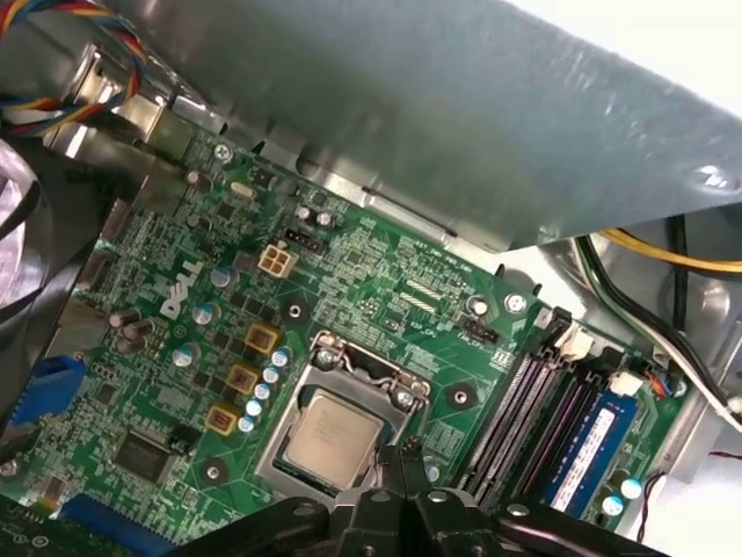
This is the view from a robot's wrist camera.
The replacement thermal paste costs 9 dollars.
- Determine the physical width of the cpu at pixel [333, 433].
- 0.031 m.
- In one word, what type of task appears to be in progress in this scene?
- Assembly
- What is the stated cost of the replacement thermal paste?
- 9 dollars
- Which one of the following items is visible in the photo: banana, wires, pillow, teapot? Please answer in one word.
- Wires
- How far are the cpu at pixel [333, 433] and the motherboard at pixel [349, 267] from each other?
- 0.066 m.
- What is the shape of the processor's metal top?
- The processor's metal top is roughly square with rounded corners.
